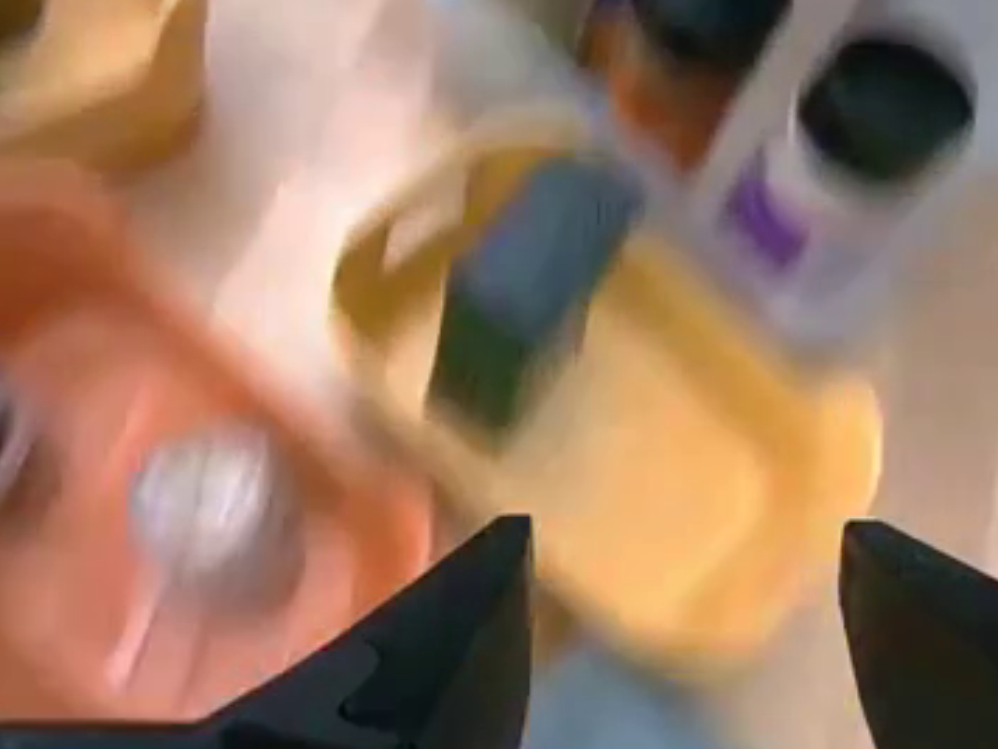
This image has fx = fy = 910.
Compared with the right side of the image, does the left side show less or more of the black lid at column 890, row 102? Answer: Less.
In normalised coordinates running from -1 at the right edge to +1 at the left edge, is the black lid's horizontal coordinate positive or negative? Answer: Negative.
